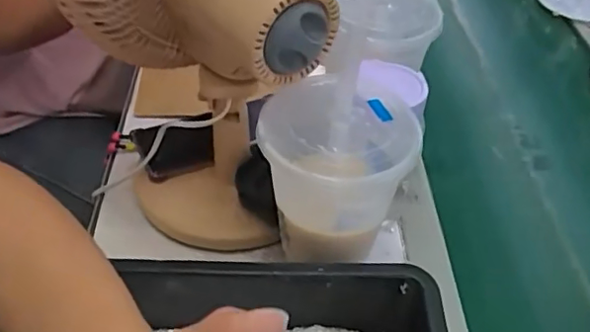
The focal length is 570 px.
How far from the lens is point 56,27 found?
2.257 ft

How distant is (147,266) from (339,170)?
0.152 m

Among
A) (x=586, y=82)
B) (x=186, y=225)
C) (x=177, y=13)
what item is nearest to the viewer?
(x=177, y=13)

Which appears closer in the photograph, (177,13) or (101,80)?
(177,13)

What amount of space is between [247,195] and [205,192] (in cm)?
6.9

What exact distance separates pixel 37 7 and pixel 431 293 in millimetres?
544

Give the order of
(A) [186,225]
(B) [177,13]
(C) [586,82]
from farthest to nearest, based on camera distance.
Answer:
(C) [586,82]
(A) [186,225]
(B) [177,13]

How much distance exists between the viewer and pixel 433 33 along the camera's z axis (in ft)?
1.699

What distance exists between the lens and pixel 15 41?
2.293ft

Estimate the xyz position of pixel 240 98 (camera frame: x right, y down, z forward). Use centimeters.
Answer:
(-4.5, -5.5, 48.0)

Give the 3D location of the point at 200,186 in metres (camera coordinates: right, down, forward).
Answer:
(-0.092, 0.021, 0.557)

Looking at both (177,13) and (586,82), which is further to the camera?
(586,82)

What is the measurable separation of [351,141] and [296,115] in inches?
1.83

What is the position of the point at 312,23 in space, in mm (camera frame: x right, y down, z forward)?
(13, -95, 392)

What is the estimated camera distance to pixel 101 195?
57.5 cm

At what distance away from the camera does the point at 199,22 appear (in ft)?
1.374

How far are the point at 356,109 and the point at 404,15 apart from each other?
162 millimetres

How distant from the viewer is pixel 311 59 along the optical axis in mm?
408

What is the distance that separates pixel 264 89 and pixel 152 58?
10.2cm

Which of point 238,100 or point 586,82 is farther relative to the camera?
point 586,82

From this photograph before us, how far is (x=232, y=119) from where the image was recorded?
51.1 cm

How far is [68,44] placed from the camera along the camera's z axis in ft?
2.656

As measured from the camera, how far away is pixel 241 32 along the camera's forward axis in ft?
1.241
